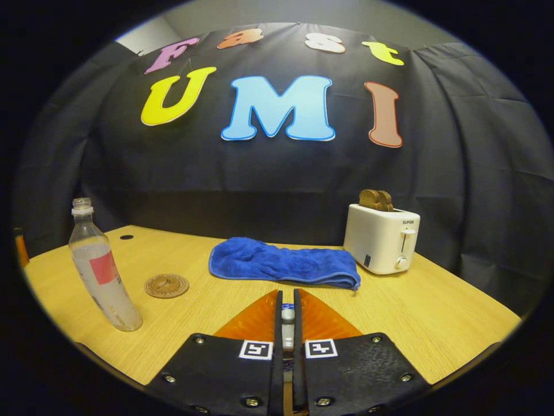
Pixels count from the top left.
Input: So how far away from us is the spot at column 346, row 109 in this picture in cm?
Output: 51.7 cm
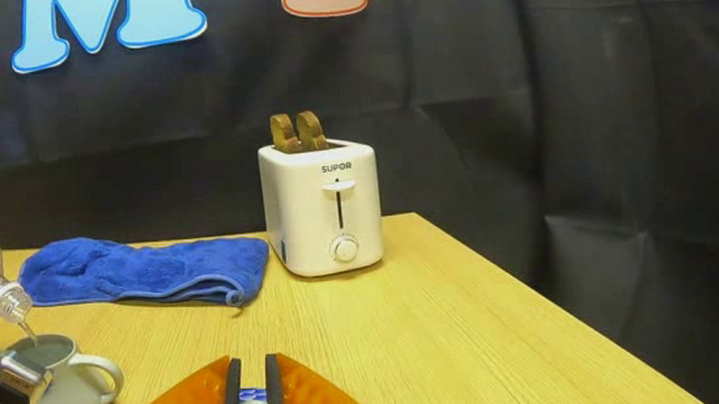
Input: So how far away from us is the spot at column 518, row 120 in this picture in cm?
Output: 63.3 cm
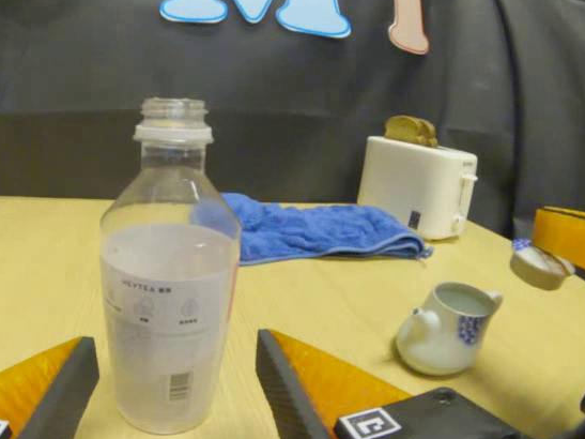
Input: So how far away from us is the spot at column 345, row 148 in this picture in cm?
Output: 70.3 cm
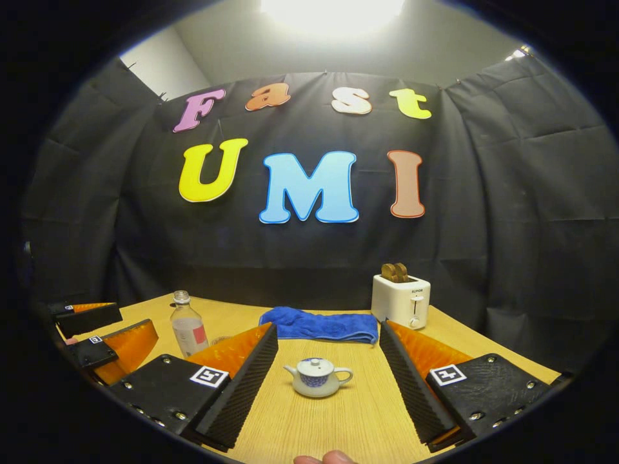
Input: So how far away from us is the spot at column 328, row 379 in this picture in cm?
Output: 24.1 cm
